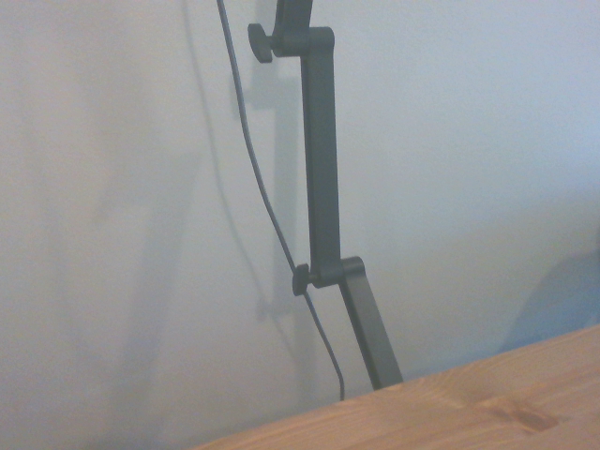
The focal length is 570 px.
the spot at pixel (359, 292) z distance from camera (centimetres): 58.0
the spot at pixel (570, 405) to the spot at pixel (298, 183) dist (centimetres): 38.5
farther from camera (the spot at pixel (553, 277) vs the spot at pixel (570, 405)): spot at pixel (553, 277)
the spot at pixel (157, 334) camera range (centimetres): 71.4
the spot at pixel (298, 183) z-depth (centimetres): 71.1
